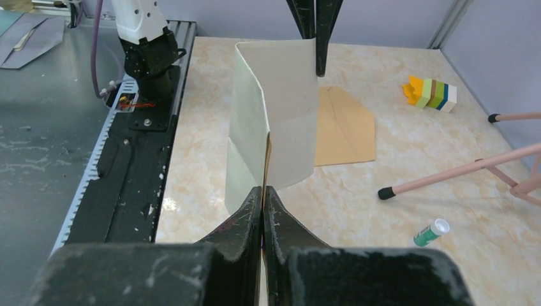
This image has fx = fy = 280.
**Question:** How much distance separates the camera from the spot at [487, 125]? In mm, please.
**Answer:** 625 millimetres

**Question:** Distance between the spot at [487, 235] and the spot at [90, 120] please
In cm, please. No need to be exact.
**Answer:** 74 centimetres

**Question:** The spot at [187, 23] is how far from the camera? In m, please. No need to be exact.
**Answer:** 0.76 metres

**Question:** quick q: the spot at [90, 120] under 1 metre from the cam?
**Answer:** Yes

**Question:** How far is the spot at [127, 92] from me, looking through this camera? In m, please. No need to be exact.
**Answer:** 0.58 metres

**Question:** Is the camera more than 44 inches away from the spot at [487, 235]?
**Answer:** No

